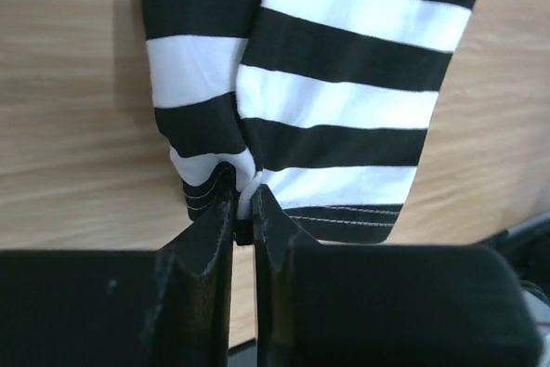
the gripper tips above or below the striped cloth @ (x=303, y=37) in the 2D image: below
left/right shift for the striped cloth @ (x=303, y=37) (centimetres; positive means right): +2.3
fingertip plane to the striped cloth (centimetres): 3.8
